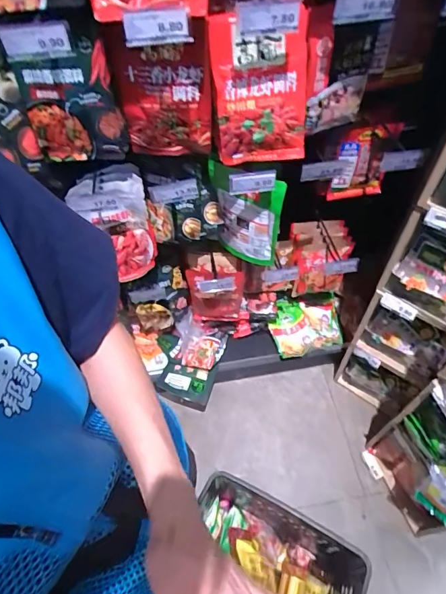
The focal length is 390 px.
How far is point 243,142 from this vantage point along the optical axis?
82.0cm

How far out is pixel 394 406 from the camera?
141.3 centimetres

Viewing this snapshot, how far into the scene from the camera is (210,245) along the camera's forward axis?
122.0 cm

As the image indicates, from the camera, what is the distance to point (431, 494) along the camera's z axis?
1.007 meters

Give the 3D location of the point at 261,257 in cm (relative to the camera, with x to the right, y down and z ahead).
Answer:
(10.8, -11.2, 111.3)

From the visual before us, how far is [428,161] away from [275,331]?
741 mm

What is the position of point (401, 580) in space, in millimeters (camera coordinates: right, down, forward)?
(549, 871, 1197)

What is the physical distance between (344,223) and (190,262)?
53.1cm

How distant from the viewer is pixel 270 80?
0.746m

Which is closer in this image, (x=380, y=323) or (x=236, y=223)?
(x=236, y=223)

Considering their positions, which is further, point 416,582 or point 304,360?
point 304,360

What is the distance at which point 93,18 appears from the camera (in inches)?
26.28

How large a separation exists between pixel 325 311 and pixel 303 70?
963mm

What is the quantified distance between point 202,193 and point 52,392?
79.8 cm

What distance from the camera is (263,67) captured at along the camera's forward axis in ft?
2.425

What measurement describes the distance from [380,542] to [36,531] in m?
1.293

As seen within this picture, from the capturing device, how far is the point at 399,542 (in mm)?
1215

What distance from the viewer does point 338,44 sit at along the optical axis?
0.726 meters

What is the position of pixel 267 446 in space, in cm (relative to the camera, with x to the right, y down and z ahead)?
(16.9, 56.3, 147.1)

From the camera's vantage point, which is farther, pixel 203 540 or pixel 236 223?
pixel 236 223

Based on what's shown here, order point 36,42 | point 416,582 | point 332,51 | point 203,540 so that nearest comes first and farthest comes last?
1. point 203,540
2. point 36,42
3. point 332,51
4. point 416,582

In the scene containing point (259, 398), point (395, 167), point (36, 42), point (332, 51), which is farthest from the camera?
point (259, 398)

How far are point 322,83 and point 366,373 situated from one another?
1029 mm
